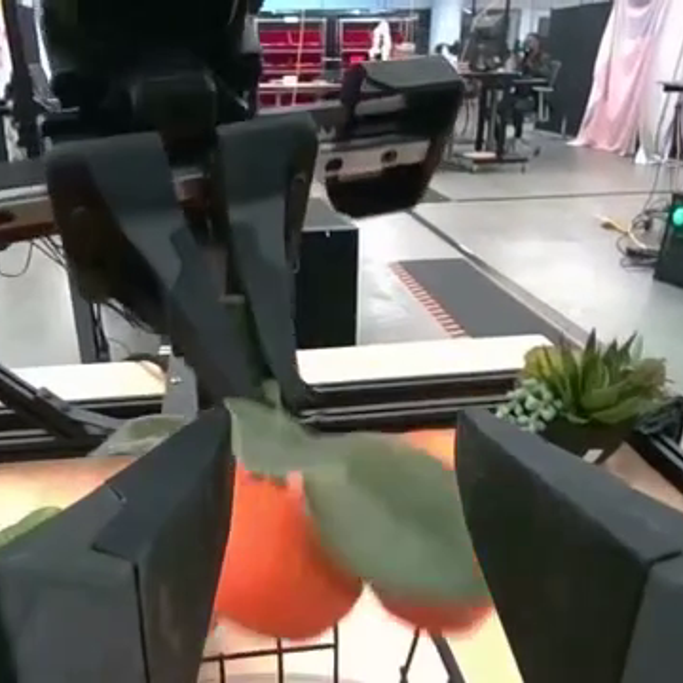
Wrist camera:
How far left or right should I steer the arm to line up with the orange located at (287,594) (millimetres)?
The sideways correction needed to align the end effector with the orange located at (287,594) is 10 millimetres left.

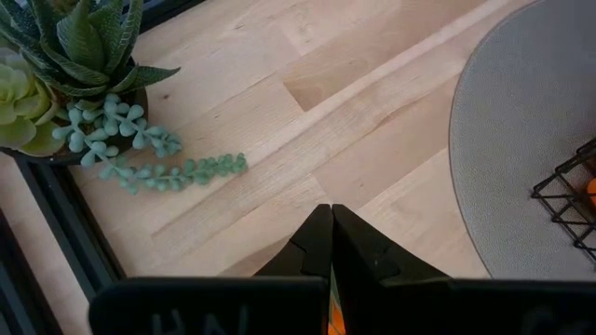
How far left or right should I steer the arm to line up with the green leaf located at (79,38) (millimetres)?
The sideways correction needed to align the end effector with the green leaf located at (79,38) is 130 millimetres left.

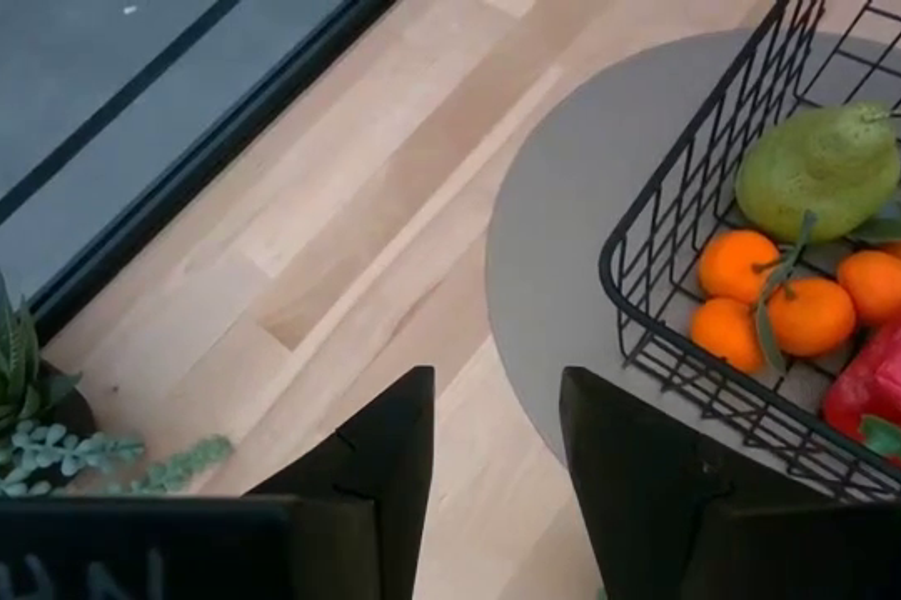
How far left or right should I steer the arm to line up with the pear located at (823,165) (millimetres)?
The sideways correction needed to align the end effector with the pear located at (823,165) is 187 millimetres right.

